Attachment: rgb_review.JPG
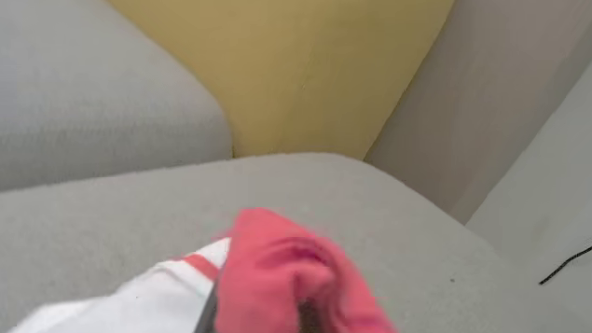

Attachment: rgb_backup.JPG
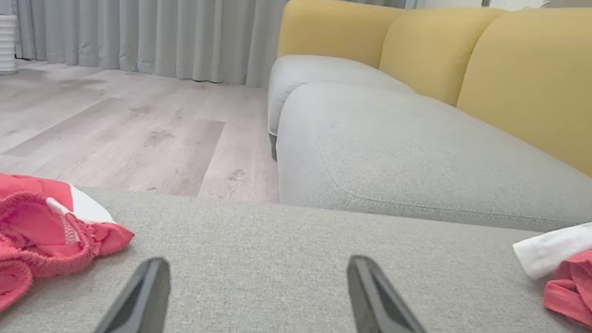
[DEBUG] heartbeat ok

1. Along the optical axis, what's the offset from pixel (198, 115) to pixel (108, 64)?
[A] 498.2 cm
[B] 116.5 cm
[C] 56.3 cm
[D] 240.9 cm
[B] 116.5 cm
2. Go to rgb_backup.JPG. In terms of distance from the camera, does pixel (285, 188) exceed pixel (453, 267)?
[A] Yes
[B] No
[A] Yes
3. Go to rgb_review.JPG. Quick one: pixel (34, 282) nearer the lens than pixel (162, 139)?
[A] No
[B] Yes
[B] Yes
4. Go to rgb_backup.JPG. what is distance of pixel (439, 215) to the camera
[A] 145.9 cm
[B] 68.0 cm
[B] 68.0 cm
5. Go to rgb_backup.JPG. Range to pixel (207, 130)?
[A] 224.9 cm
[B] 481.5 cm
[A] 224.9 cm
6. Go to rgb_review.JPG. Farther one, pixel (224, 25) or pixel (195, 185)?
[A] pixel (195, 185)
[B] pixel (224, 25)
[B] pixel (224, 25)
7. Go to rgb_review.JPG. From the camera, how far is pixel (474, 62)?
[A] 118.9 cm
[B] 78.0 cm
[B] 78.0 cm
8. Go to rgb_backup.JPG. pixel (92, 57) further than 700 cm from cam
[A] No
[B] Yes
[A] No
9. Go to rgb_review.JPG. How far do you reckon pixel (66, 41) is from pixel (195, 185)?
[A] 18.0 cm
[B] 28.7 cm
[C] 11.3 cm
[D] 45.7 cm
[B] 28.7 cm
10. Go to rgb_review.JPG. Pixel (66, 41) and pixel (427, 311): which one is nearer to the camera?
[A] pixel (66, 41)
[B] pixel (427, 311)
[B] pixel (427, 311)
